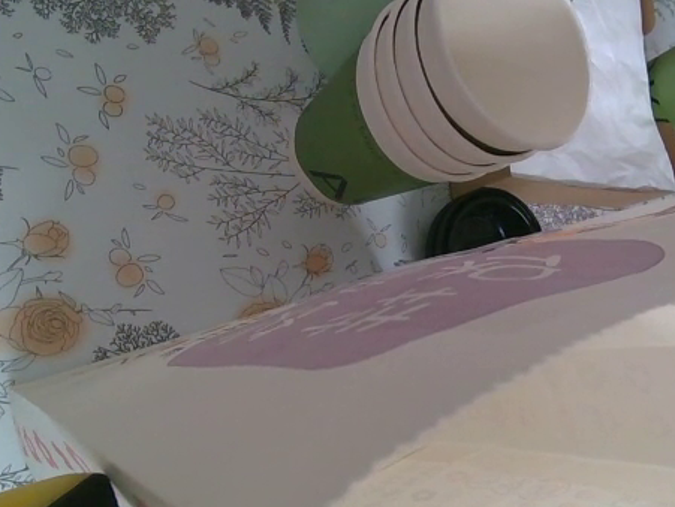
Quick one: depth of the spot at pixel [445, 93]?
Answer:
0.219 meters
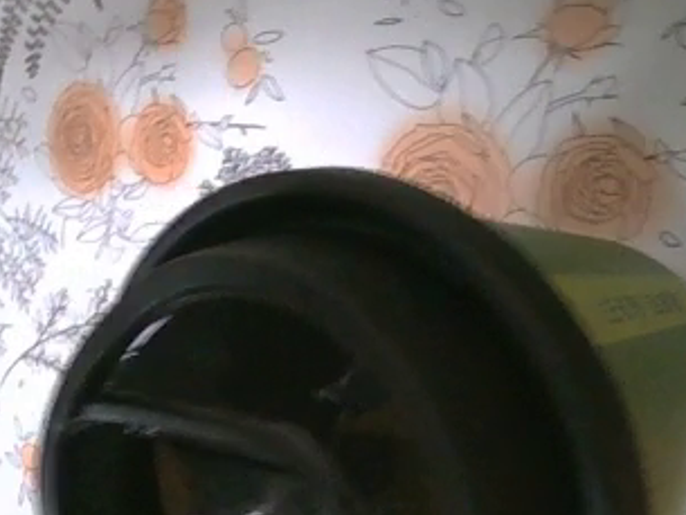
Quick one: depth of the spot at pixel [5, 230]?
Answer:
0.346 meters
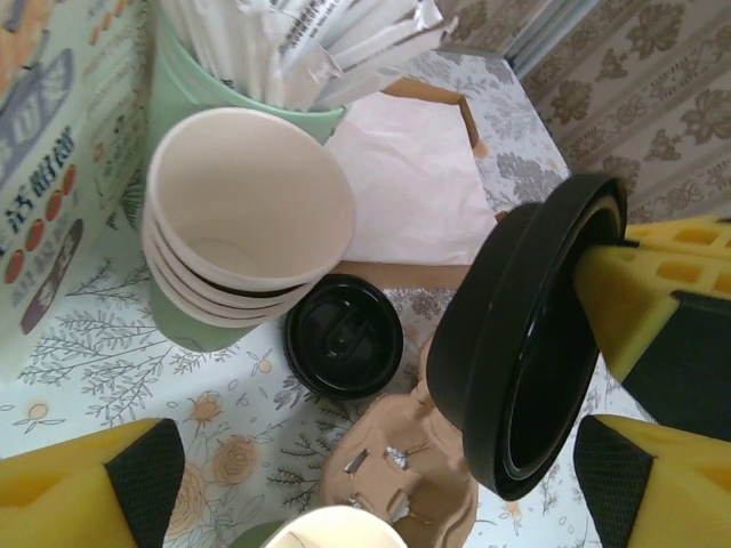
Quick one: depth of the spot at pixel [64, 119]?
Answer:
0.190 meters
